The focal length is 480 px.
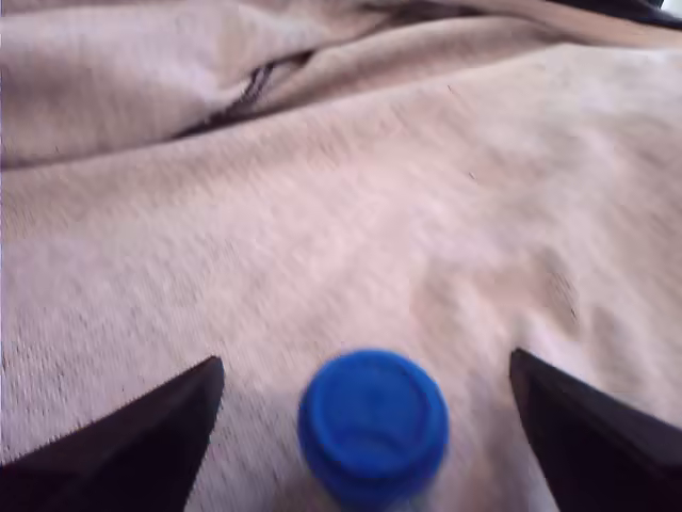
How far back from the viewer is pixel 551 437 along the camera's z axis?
10.9cm

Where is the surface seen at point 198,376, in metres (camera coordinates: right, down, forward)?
(-0.035, 0.029, 0.117)

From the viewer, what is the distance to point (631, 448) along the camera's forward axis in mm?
82

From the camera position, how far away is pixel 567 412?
0.102m

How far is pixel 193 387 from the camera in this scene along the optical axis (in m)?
0.112

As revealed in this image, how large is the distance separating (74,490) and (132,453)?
0.049 ft

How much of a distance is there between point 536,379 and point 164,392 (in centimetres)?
8.5

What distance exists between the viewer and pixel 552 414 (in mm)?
108

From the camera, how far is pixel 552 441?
10.9cm

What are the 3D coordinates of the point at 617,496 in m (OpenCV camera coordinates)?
(0.049, 0.044, 0.087)

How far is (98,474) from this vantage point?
3.17 inches

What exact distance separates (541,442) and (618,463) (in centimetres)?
2.8

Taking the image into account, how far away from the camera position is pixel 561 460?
4.16 inches

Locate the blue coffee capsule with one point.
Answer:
(372, 425)
